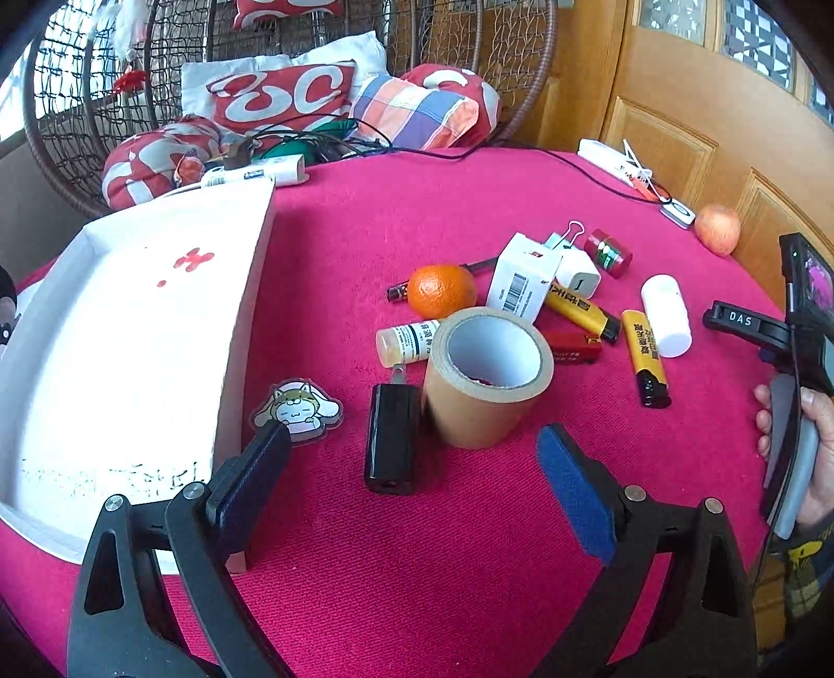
With col = int(2 * x / width), which index would the white tray seen at (250, 292) get, column 1 or column 0?
Options: column 0 | column 1
column 0
Could the gripper sweep through the whole right half of the photo and hit the part of the white tray seen at (250, 292)?
Options: no | yes
no
